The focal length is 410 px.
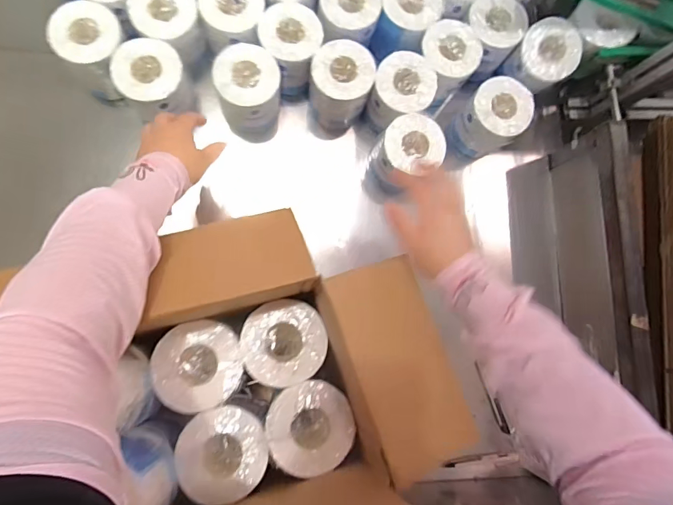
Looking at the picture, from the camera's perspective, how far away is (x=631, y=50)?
0.692 meters

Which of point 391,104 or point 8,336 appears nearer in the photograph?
point 8,336

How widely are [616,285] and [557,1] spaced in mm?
523

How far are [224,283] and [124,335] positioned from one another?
95mm

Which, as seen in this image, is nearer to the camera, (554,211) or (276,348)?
(276,348)

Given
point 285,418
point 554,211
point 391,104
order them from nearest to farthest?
point 285,418, point 391,104, point 554,211

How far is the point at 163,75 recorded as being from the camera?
60.0 cm

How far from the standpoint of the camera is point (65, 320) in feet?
0.915

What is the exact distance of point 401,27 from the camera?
67.4cm

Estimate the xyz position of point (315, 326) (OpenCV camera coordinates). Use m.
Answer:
(-0.026, 0.086, 0.481)

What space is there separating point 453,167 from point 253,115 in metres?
0.402

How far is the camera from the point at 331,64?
2.092 ft

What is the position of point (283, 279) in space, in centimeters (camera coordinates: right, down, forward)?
(-5.1, 2.6, 39.2)

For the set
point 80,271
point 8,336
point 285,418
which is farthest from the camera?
point 285,418

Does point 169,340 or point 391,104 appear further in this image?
point 391,104

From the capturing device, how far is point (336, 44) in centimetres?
64.6

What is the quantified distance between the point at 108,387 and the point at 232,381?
0.178m

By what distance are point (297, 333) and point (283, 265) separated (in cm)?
11.2

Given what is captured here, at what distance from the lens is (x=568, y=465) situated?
1.173 ft

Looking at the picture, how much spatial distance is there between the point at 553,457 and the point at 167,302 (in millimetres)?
368

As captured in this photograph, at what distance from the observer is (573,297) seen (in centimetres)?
74.1

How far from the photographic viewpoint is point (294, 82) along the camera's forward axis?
70.4 cm

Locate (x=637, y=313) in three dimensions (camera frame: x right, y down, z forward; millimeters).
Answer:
(448, 92, 632)
